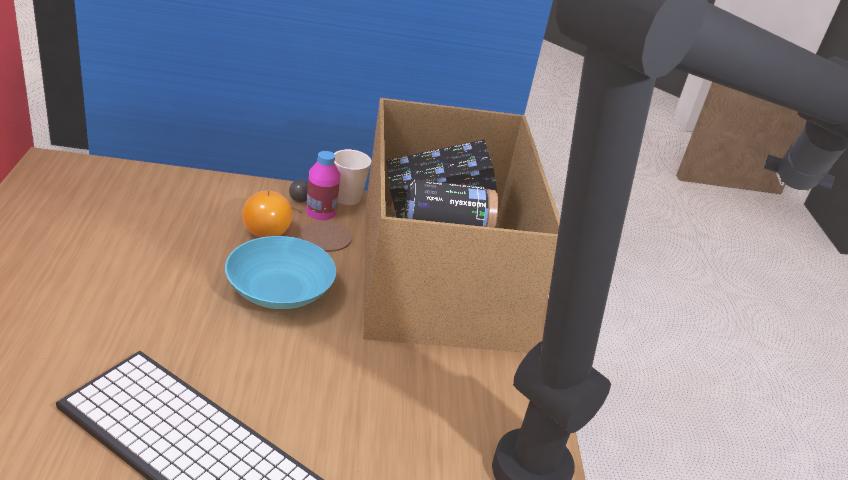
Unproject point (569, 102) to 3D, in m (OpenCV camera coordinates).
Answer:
(0.679, -0.642, 3.724)

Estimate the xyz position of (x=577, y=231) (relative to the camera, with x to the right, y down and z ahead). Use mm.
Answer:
(144, -8, 748)

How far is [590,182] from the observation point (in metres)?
0.705

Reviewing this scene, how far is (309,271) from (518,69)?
29.12 inches

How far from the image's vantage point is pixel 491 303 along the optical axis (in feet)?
3.848

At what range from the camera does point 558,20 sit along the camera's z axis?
2.076ft

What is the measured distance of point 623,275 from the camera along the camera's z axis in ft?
8.608

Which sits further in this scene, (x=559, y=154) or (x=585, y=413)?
(x=559, y=154)

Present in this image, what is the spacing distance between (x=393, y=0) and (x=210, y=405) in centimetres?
98.1

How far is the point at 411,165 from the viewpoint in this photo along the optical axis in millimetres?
1331

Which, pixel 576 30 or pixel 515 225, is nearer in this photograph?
pixel 576 30

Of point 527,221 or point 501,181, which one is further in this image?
point 501,181

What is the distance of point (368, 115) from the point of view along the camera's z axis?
1817 millimetres

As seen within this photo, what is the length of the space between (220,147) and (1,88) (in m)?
0.573

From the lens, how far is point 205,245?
133.0 centimetres

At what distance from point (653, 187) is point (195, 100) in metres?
1.976

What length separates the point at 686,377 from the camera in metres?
2.255
